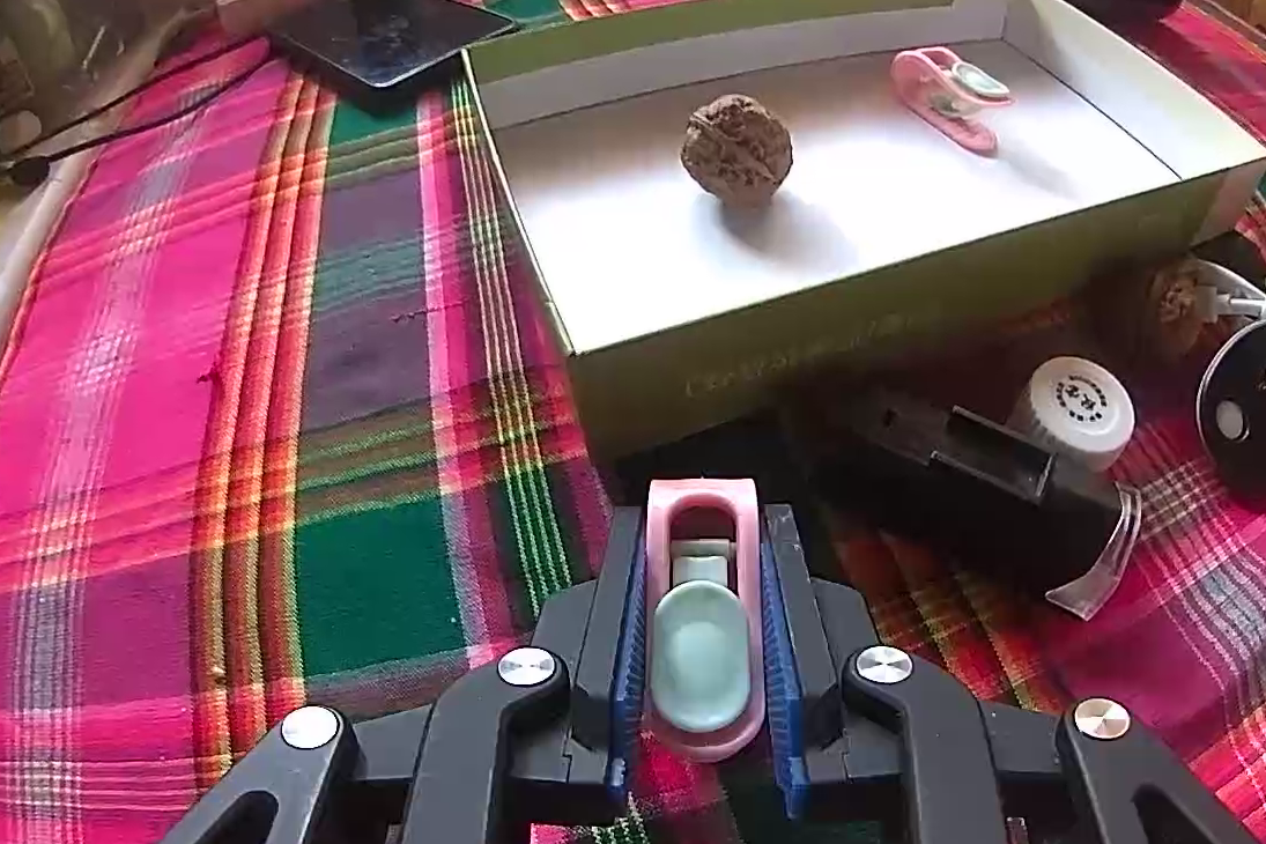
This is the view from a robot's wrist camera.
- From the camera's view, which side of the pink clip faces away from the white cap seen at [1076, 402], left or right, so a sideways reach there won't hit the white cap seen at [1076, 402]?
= left
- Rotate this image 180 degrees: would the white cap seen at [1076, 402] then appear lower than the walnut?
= no
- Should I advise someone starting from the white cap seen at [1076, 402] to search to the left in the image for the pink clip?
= yes
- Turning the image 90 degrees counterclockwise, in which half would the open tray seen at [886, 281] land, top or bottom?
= top
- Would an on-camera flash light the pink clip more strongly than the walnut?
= yes
